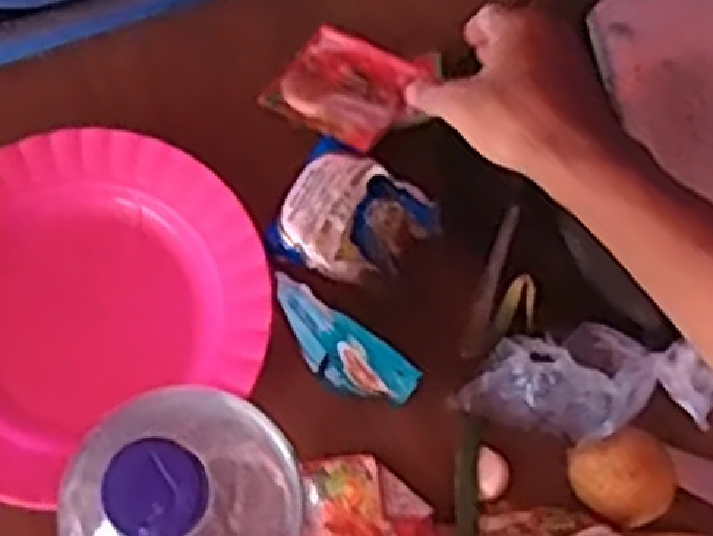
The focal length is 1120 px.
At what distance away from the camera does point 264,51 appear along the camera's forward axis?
0.719m

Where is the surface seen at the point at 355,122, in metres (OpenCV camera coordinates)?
(-0.001, -0.089, 0.683)

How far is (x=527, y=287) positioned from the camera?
25.55 inches

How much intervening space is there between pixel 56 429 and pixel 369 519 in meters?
0.185

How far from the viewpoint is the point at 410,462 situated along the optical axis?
25.42 inches

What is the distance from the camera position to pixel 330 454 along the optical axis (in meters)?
0.643

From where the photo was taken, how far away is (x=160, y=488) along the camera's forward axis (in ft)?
1.055

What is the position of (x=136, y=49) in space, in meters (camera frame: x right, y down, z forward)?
(-0.143, -0.142, 0.714)

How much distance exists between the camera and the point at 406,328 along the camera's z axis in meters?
0.669

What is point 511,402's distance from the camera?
0.625 m

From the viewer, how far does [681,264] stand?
461mm

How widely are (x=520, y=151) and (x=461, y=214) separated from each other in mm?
165

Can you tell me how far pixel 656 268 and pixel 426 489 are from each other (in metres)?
0.225

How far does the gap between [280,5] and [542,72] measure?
25.5 centimetres

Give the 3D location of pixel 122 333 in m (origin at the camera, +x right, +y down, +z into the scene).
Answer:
(-0.140, 0.039, 0.664)

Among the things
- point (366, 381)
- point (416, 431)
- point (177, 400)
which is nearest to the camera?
point (177, 400)

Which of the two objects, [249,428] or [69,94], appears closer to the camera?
[249,428]

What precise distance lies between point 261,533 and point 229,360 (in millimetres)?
258

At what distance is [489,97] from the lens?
0.533 m

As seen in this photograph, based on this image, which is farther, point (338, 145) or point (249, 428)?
point (338, 145)

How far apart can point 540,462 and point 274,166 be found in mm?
234

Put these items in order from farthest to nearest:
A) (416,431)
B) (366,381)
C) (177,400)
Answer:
(416,431), (366,381), (177,400)

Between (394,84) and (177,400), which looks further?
(394,84)
